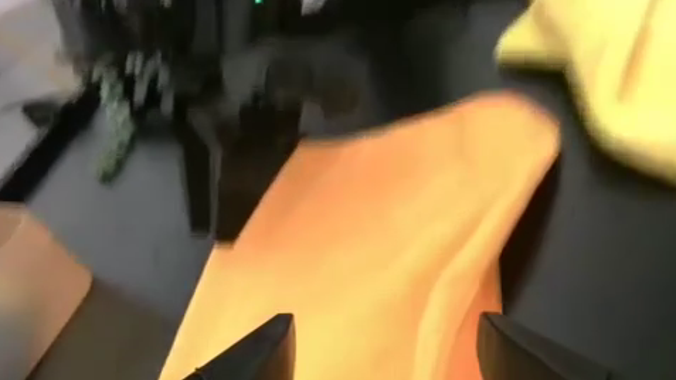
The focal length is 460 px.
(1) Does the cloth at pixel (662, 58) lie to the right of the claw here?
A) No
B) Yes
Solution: B
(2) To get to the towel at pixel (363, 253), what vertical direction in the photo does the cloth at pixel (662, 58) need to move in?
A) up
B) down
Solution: B
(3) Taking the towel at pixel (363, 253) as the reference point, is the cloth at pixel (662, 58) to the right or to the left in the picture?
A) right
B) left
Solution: A
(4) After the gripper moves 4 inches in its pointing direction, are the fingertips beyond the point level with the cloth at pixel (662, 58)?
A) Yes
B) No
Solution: B
